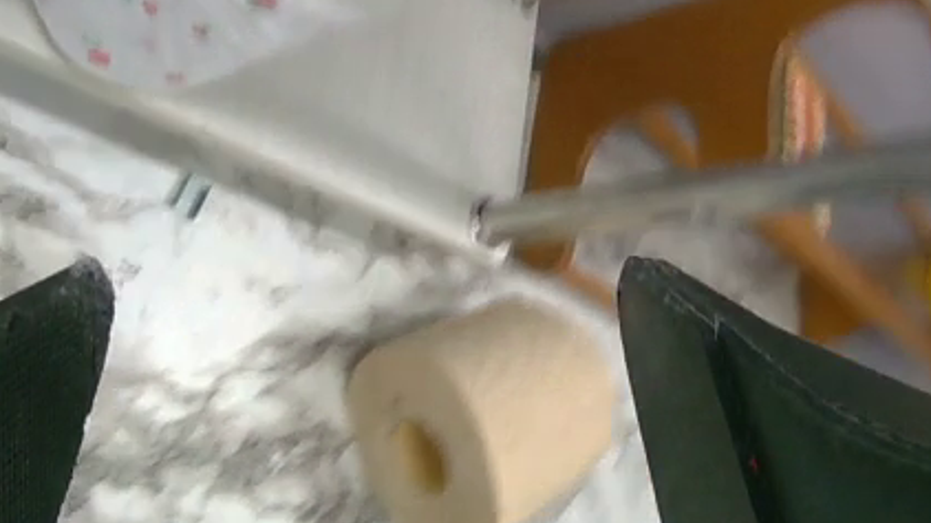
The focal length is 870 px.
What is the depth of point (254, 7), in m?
0.27
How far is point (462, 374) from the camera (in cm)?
42.8
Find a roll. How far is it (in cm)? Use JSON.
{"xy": [484, 411], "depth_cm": 41.9}
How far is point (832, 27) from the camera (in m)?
0.59
